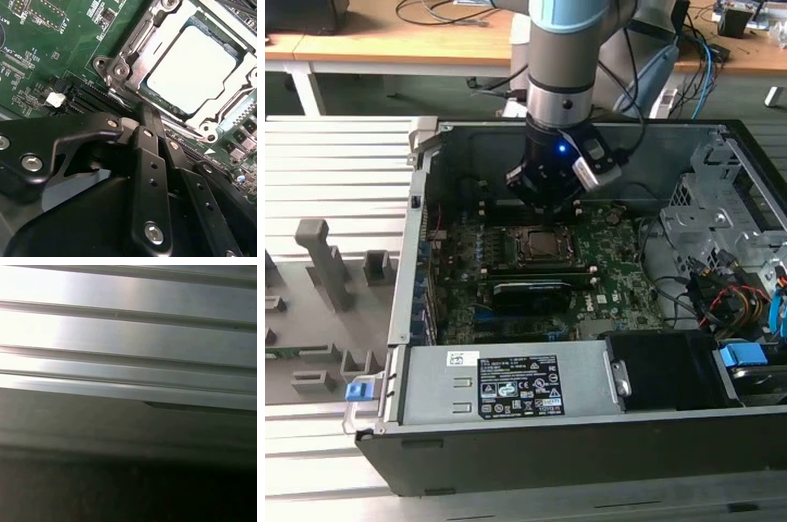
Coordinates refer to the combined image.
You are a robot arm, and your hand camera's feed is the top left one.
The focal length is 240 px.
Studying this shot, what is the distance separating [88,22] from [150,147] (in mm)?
84

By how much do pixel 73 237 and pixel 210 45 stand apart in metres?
0.12

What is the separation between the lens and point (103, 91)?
0.16 m

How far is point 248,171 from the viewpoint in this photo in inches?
7.62

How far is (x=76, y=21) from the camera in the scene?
0.14 meters

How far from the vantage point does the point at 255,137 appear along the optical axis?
16.8 cm

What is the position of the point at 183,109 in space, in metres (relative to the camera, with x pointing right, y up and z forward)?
(0.036, 0.012, 0.157)

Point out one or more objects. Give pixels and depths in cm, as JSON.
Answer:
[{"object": "green motherboard", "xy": [57, 53], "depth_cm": 14.8}, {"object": "metal-framed socket", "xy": [195, 22], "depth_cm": 13.5}, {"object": "cpu", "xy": [192, 67], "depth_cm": 14.3}]

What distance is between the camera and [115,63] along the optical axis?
146mm

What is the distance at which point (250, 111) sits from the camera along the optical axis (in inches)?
6.54

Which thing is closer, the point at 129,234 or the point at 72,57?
the point at 129,234

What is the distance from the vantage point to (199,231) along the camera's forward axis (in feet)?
0.24

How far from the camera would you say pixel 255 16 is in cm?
13.4

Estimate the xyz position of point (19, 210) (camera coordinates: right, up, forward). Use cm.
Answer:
(-3.1, -2.3, 6.6)

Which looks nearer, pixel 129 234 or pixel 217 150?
pixel 129 234

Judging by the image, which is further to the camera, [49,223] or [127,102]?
[127,102]

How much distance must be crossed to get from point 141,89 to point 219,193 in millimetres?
81

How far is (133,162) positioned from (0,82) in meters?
0.12
